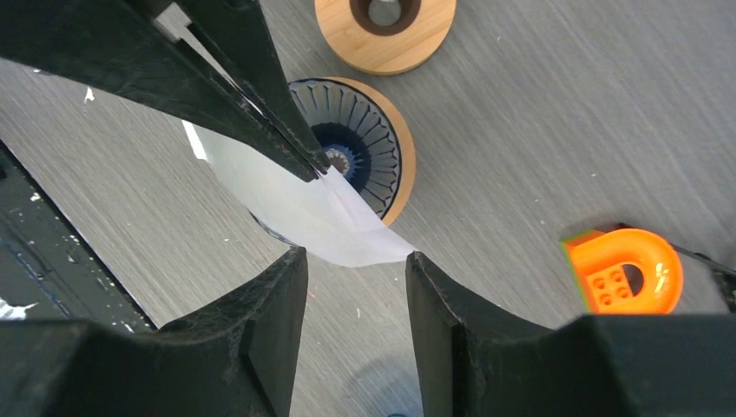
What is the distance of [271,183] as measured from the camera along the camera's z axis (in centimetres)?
16.4

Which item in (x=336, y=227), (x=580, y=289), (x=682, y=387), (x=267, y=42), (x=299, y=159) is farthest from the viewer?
(x=580, y=289)

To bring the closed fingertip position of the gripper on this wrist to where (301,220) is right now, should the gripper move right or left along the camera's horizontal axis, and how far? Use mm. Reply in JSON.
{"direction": "left", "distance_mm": 25}

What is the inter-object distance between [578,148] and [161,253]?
0.417m

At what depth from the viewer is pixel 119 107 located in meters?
0.360

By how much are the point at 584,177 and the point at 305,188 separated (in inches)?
11.88

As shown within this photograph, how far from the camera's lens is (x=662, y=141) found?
1.132 feet

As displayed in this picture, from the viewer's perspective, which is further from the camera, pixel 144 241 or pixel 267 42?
pixel 144 241

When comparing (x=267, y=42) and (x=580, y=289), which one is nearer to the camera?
(x=267, y=42)

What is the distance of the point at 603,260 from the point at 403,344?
0.202 metres

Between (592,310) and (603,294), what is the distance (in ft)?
0.082

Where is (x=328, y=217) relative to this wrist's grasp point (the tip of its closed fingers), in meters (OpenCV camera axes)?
(-0.012, -0.016, 0.017)

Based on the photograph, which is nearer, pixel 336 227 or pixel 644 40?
pixel 336 227

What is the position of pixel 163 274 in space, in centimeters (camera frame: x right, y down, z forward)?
(-20.2, 6.2, 37.7)

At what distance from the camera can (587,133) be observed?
1.139 feet

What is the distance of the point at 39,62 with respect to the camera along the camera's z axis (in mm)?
68

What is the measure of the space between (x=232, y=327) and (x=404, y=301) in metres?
0.312

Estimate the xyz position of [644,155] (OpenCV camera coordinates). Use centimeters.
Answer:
(26.3, -5.4, 34.7)

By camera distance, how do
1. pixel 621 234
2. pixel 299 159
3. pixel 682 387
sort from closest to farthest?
pixel 682 387
pixel 299 159
pixel 621 234

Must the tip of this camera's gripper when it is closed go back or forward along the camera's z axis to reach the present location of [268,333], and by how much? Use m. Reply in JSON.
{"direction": "back", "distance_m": 0.062}

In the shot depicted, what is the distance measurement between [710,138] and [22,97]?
25.79 inches

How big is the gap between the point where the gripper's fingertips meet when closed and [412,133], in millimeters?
229

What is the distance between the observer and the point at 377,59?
322mm

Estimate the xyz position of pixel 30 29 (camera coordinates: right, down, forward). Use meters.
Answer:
(-0.056, -0.031, 0.063)

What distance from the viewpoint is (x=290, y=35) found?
0.347m

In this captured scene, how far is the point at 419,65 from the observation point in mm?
346

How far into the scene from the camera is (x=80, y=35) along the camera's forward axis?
0.228 ft
